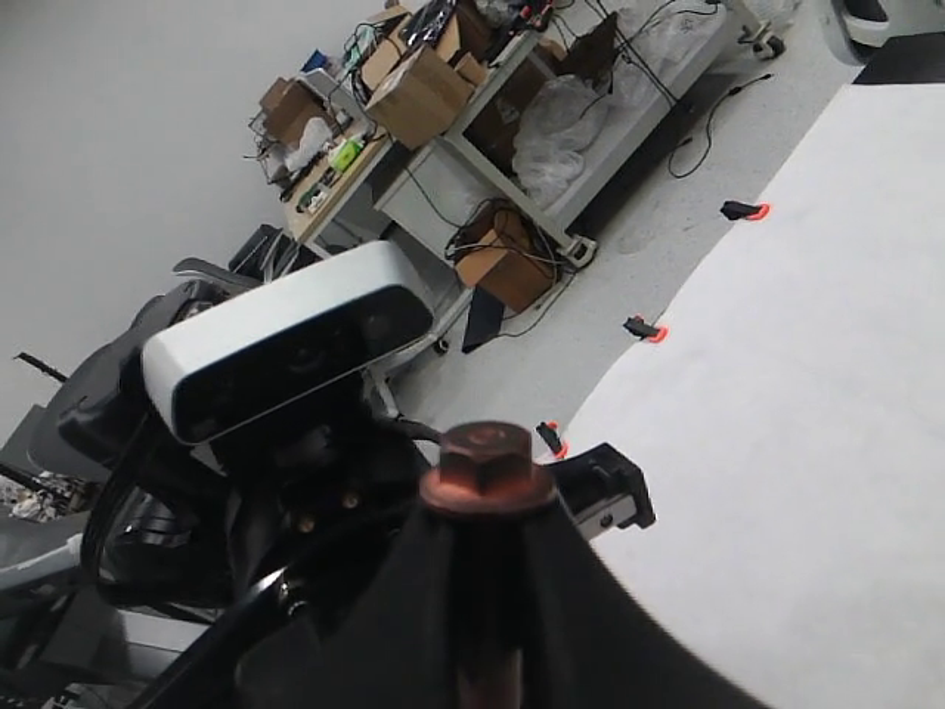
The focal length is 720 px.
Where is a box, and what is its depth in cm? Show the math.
Position in the image: (418, 102)
Edge pixels: (390, 132), (450, 67)
Size in pixels = √((450 - 390)² + (132 - 67)²) = 88 px
Physical size ≈ 27.3 cm
Distance from the camera = focal length × physical size / size in pixels = 720 × 27.3 / 88 = 223.4 cm
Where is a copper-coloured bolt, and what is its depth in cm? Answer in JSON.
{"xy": [488, 473], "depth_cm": 9.8}
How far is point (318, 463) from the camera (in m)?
0.268
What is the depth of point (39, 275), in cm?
343.5
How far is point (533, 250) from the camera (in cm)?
239.8
